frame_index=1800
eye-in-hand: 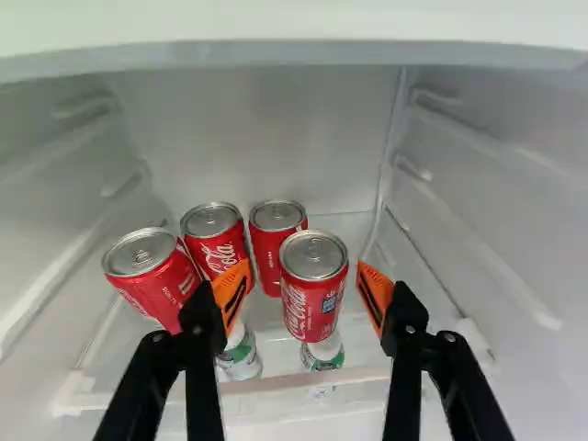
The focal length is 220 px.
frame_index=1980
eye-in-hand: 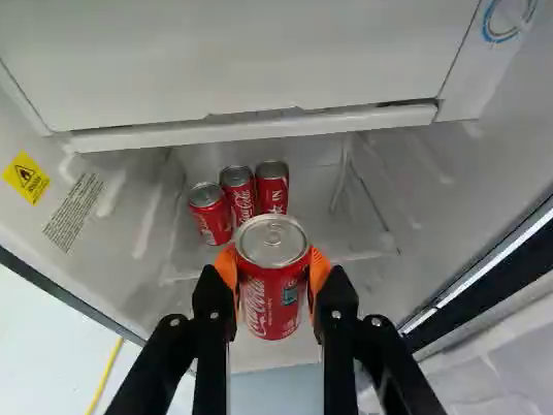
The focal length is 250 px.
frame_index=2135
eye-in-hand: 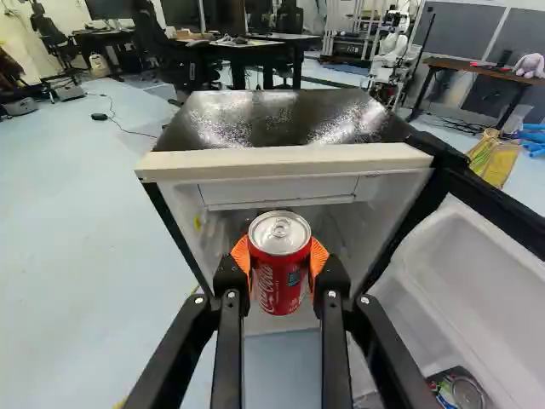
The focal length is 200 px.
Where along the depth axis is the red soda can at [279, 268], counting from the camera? 14.6cm
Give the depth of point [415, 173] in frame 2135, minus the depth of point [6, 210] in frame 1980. 17.3cm
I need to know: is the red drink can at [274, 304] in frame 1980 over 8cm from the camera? yes
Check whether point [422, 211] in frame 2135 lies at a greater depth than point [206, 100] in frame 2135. no
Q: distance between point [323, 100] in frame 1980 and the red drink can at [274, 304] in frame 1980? 16.6cm
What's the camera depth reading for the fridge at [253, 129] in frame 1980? 22.8cm
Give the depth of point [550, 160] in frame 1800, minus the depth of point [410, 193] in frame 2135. -21.4cm
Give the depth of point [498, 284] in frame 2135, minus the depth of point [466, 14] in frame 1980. 8.0cm
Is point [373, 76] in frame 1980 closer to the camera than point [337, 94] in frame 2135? yes
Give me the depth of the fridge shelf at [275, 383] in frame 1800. 19.2cm
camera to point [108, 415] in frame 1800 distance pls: 8.0cm
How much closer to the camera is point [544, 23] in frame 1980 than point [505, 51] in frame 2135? 180.9cm
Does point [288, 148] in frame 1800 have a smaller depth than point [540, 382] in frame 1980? no
